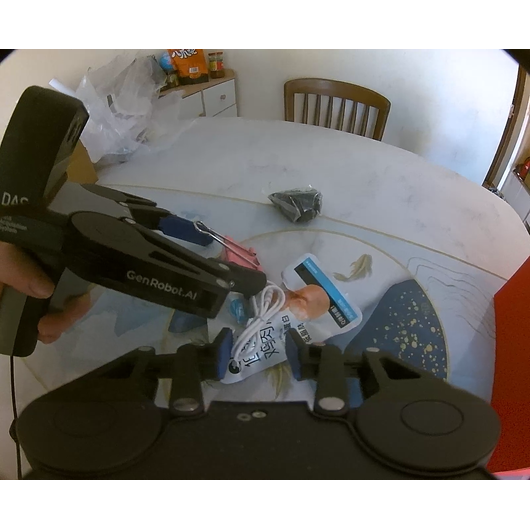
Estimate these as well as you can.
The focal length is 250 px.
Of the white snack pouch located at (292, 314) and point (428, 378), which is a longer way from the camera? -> white snack pouch located at (292, 314)
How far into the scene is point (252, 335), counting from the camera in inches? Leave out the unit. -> 6.5
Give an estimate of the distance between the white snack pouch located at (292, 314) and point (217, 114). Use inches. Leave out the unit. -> 40.2
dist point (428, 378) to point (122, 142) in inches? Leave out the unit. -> 19.6
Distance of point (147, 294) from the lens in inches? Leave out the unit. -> 3.8
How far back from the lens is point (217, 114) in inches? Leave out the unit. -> 34.5
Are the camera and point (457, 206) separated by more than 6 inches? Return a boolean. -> True
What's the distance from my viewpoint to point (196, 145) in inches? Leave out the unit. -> 15.6
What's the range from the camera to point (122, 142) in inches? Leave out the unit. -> 13.6
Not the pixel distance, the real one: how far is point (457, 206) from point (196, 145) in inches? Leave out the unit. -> 18.3
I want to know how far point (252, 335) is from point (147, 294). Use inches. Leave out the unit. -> 3.5
